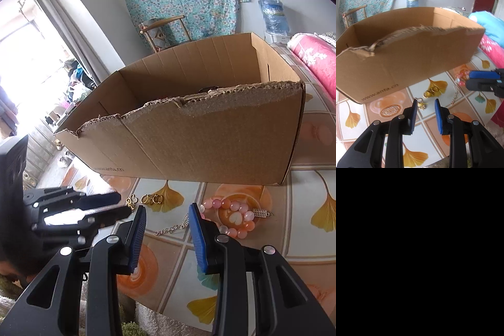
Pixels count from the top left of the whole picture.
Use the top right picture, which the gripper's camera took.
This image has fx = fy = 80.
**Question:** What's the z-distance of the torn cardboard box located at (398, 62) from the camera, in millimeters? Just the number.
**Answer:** 102

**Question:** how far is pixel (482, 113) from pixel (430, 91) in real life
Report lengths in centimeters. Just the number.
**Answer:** 12.4

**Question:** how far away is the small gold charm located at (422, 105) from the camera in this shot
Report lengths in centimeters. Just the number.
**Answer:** 14.6

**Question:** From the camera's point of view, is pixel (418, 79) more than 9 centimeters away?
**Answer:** Yes.

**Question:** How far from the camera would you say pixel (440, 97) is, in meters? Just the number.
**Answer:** 0.154

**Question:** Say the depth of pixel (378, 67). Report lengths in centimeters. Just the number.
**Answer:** 9.1

